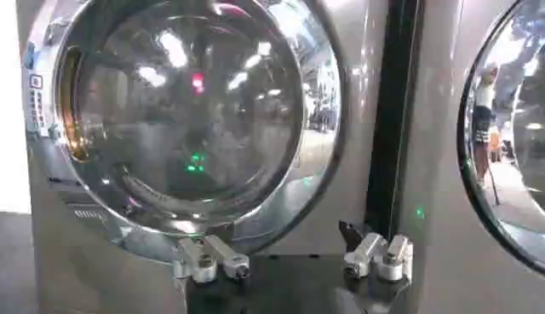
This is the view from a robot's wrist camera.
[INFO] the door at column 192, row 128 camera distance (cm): 55.1
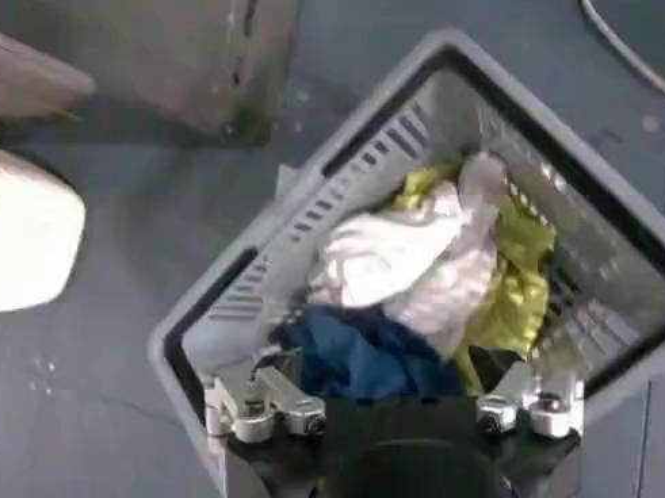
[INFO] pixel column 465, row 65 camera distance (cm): 33.0
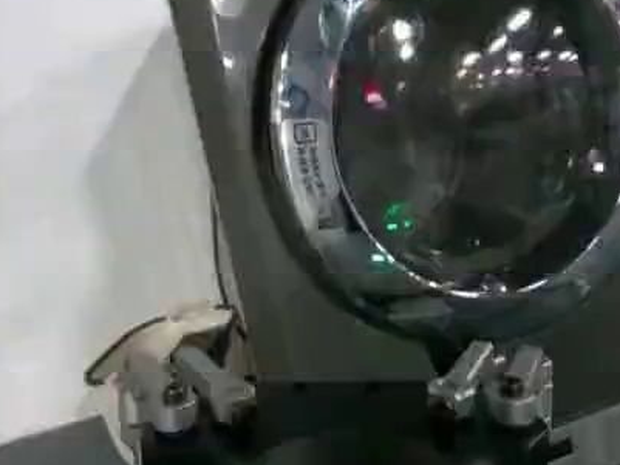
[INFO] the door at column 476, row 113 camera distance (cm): 67.6
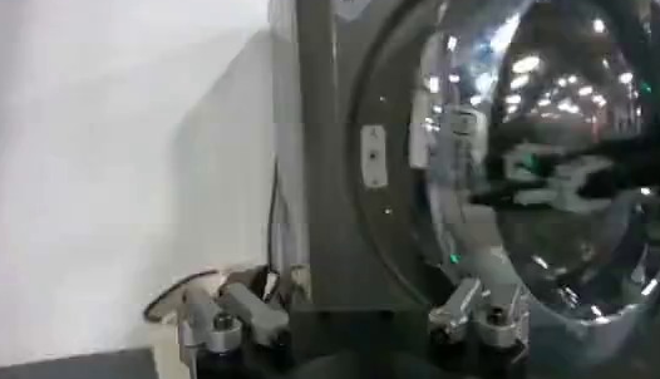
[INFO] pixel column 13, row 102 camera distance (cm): 109.5
